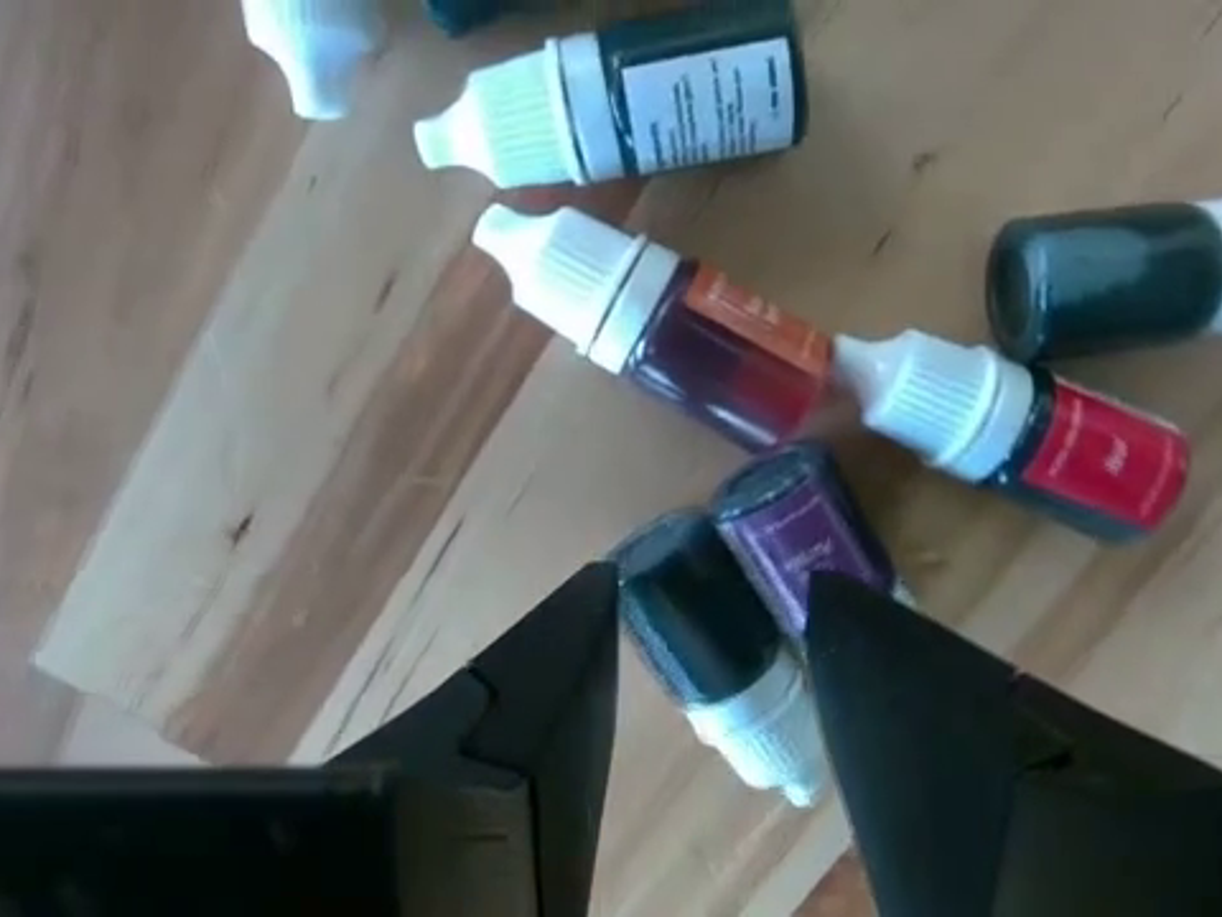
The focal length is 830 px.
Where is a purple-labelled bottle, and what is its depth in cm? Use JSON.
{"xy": [790, 520], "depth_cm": 11.0}
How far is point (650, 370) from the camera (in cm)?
10.5
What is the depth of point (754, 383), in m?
0.104
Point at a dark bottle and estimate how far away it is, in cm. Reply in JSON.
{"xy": [1141, 276], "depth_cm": 10.2}
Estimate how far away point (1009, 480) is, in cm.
11.0
